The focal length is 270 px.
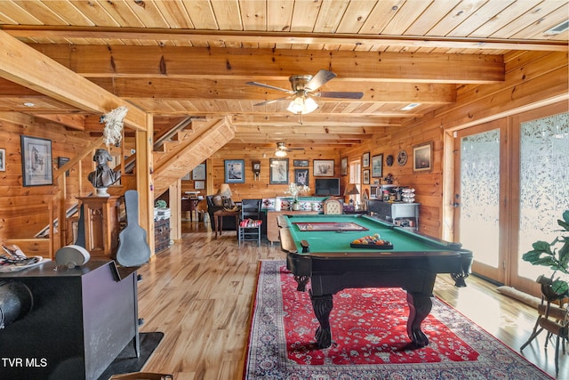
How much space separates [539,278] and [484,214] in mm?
1804

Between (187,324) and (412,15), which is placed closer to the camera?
(412,15)

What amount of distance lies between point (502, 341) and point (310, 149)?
8.13 m

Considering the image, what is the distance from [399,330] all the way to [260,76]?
9.18 feet

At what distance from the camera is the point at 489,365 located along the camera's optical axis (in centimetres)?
192

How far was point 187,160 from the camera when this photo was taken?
18.7 ft

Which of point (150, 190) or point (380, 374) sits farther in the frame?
point (150, 190)

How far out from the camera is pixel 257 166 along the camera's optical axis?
31.7ft

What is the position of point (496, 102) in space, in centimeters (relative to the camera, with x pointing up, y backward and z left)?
(105, -328, -256)

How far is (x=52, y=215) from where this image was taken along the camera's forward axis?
3477 mm

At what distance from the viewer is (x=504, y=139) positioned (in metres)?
3.32

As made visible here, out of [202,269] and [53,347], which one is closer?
[53,347]

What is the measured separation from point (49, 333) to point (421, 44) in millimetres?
3373

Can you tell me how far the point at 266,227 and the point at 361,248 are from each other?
14.6ft

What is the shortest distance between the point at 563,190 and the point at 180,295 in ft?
13.8

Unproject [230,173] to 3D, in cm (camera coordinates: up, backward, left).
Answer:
(60, -973, 192)

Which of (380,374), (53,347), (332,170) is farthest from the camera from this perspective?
(332,170)

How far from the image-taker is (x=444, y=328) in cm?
239

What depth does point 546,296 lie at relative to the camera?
2.04 m

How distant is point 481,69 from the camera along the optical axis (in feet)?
10.3

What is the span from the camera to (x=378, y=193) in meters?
5.48

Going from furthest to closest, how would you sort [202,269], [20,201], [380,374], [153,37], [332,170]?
[332,170], [20,201], [202,269], [153,37], [380,374]

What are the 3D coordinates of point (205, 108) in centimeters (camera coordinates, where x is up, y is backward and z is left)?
(134, -446, 129)
